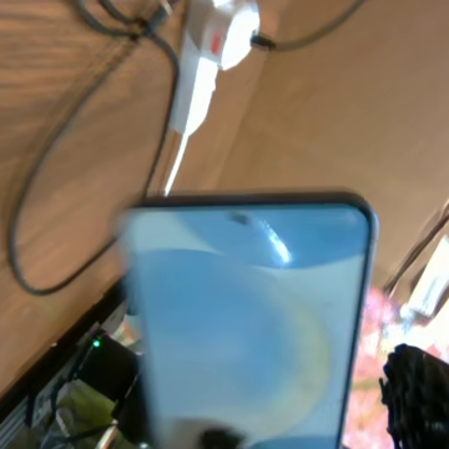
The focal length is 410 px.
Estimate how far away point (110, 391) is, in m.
0.46
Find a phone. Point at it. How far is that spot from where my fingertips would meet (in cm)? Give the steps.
Where the fingertips would meet: pixel (161, 368), depth ~ 9.5 cm
Phone: pixel (248, 266), depth ~ 12.1 cm
Forward = object depth - fingertip depth = 12.1 - 9.5 = 2.6 cm
Right of the fingertips ~ 2.6 cm
Down from the fingertips ~ -2.1 cm
Straight-line distance = sqrt(forward**2 + right**2 + down**2) = sqrt(2.6**2 + 2.6**2 + (-2.1)**2) = 4.2 cm
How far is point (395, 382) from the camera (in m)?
0.09
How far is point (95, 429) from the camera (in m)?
0.49
